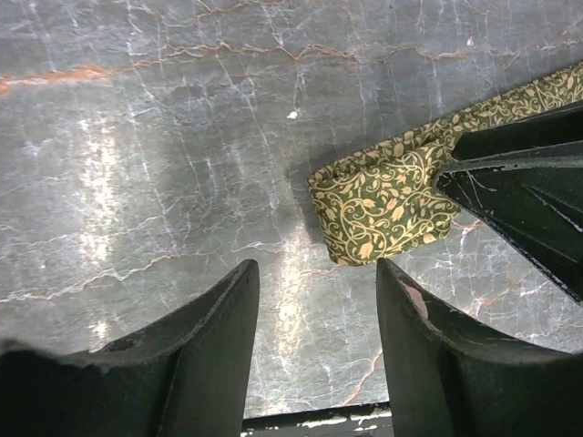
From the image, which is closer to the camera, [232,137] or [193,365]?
[193,365]

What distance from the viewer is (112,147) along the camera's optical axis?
0.17 meters

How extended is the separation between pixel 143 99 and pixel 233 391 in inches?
4.93

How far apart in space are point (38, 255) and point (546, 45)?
28.1cm

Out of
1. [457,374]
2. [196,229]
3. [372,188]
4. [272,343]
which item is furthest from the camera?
[272,343]

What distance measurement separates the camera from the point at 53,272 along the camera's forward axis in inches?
6.87

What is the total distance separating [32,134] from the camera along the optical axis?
0.16 metres

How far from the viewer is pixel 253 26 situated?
17.5cm

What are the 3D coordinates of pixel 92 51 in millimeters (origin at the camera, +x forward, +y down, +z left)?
(162, -67, 79)

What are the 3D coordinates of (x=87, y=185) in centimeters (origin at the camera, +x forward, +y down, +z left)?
(17.1, -1.4, 8.5)

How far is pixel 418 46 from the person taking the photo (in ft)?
0.64

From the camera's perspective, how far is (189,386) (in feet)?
0.23

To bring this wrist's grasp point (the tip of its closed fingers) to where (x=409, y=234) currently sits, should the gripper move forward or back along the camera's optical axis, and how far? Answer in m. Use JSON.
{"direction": "forward", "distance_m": 0.024}

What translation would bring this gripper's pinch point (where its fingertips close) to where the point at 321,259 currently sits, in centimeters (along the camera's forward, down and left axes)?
(5.6, 0.2, -0.6)

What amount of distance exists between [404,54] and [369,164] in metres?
0.06

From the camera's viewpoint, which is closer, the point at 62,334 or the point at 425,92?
the point at 62,334

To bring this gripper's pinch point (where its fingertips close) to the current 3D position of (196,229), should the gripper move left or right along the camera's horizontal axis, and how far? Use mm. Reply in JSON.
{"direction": "left", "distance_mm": 53}

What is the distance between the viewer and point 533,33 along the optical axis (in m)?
0.21

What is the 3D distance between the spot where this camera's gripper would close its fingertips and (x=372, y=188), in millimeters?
43

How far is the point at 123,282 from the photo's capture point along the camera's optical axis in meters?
0.18

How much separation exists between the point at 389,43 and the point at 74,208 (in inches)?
6.45

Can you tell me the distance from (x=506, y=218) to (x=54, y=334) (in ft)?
0.66

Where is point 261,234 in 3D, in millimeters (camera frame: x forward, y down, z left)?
(195, 8, 14)

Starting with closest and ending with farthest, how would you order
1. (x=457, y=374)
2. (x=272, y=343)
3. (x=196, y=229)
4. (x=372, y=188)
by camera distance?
1. (x=457, y=374)
2. (x=372, y=188)
3. (x=196, y=229)
4. (x=272, y=343)

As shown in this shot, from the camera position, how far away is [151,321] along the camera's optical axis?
0.621ft

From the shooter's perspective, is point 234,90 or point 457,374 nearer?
point 457,374

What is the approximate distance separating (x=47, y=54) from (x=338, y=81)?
121mm
